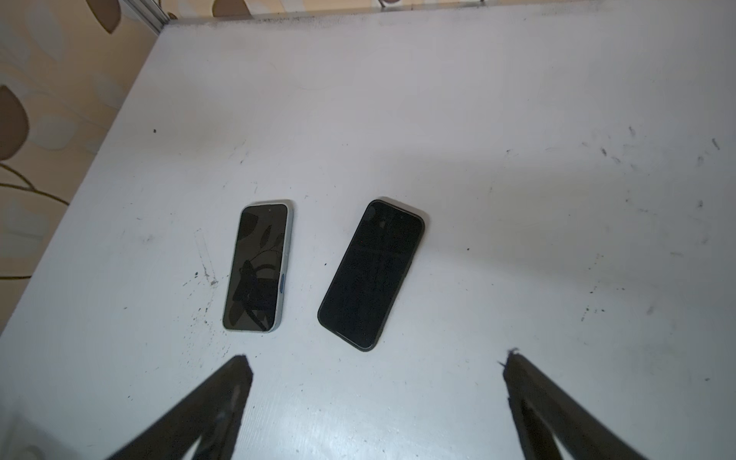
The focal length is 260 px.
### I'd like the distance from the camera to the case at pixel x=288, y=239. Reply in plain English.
I'd say 329 mm.

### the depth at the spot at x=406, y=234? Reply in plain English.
Close to 298 mm.

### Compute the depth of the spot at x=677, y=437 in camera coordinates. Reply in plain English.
It's 207 mm away.

